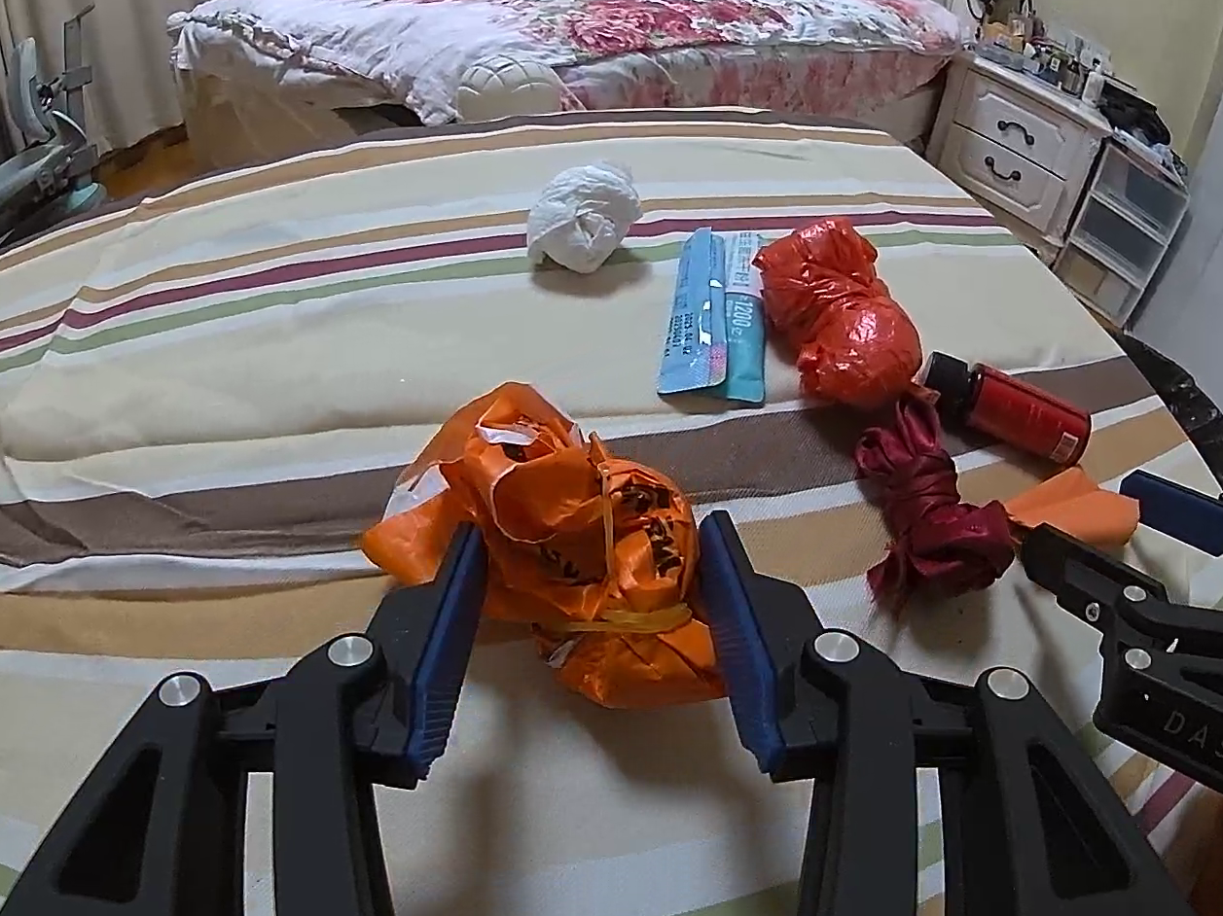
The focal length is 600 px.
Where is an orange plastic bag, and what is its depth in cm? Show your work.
Location: (601, 583)
Opposite edges: (533, 630), (638, 464)
Span in the image = √((638 - 533)² + (630 - 464)²) = 196 px
Physical span ≈ 3.9 cm
Depth = focal length · physical span / span in the image = 600 · 3.9 / 196 = 11.9 cm
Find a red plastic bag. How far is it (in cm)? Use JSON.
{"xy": [861, 355], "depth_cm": 17.2}
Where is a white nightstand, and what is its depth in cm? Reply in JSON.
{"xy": [1023, 145], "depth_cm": 129.5}
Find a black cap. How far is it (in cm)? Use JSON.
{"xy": [948, 372], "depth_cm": 18.4}
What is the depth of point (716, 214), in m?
0.279
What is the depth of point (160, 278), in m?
0.237
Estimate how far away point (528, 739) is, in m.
0.120
